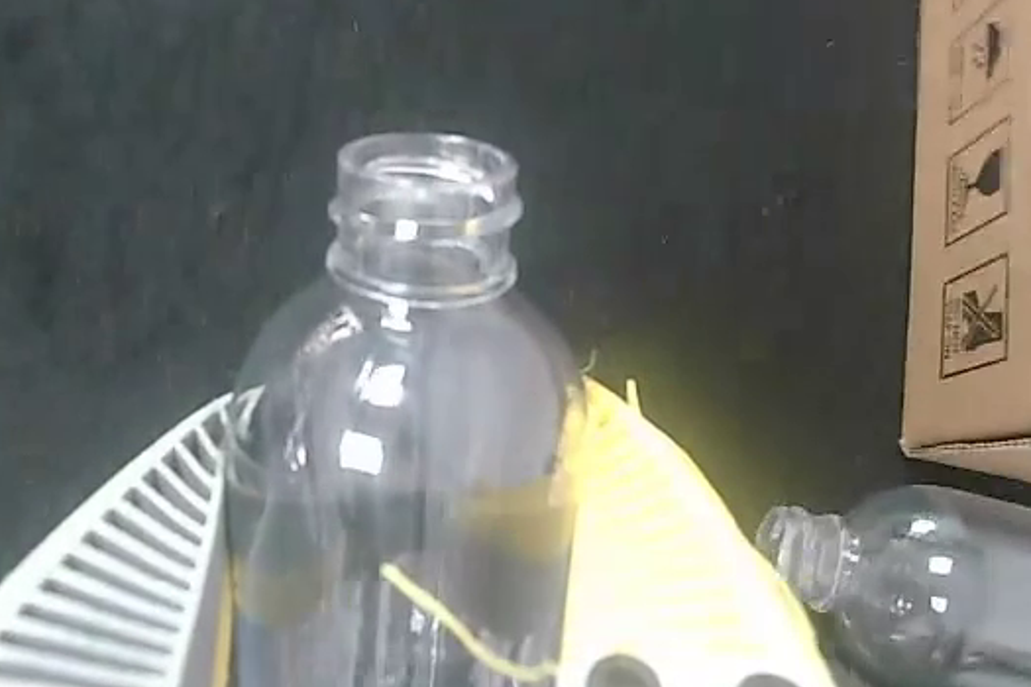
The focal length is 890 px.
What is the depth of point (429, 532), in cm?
9.3
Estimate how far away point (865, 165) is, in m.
0.224
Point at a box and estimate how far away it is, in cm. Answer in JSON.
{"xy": [978, 411], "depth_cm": 17.9}
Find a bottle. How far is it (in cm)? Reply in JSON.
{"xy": [929, 578], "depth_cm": 17.1}
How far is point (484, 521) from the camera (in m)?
0.094
